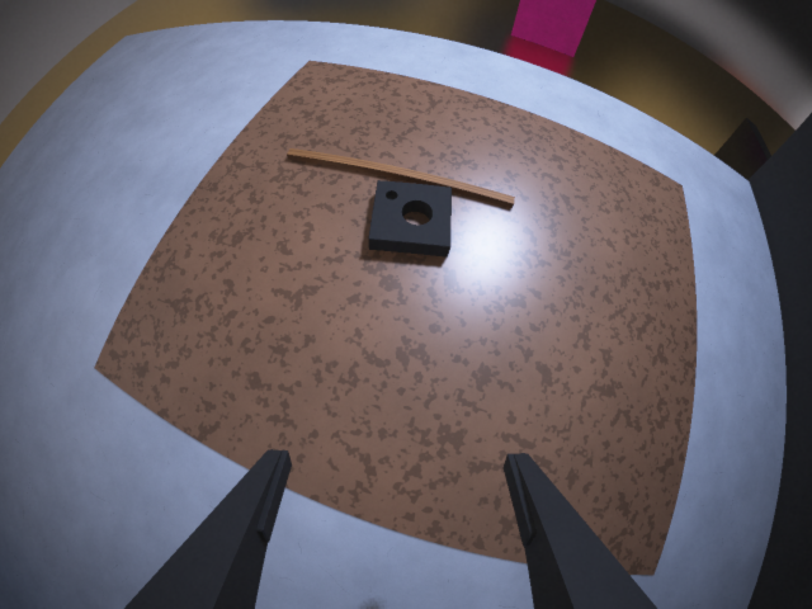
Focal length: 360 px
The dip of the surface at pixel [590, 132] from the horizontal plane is 2°.
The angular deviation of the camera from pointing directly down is 22°.
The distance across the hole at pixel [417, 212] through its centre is 2.5 cm.
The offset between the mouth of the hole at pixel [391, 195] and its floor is 0.6 cm.
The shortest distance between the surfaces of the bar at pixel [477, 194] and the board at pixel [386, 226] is 0.9 cm.
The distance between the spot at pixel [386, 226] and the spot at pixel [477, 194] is 9.1 cm.
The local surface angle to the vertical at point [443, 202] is 90°.
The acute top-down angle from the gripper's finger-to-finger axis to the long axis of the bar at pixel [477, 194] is 14°.
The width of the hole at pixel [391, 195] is 1.0 cm.
